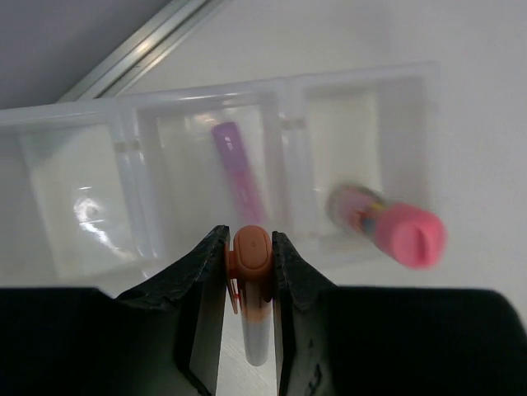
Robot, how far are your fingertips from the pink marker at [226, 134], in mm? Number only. 177
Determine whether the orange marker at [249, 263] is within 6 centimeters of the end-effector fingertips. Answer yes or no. yes
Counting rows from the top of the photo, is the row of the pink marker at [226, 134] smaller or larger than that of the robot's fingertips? smaller
